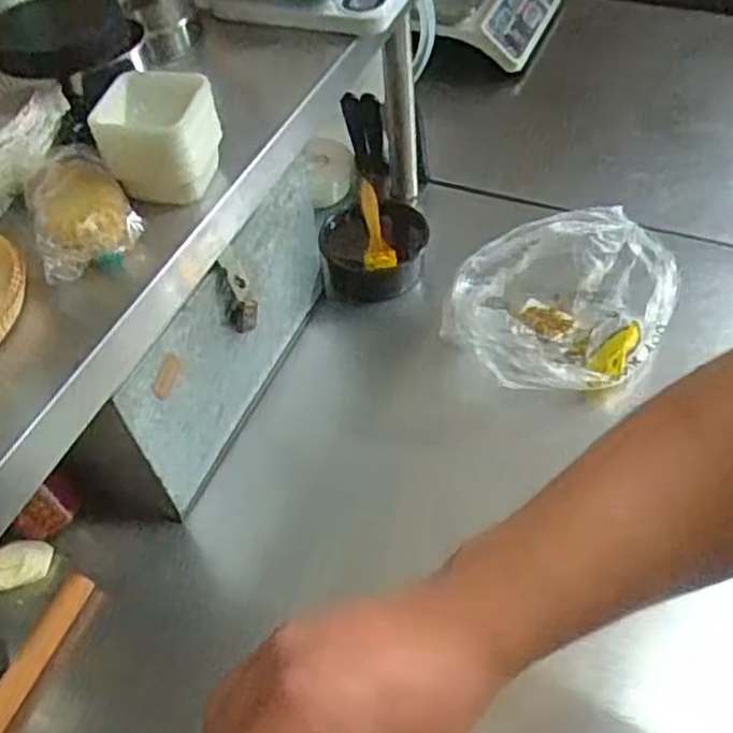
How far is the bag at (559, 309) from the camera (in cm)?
84.3
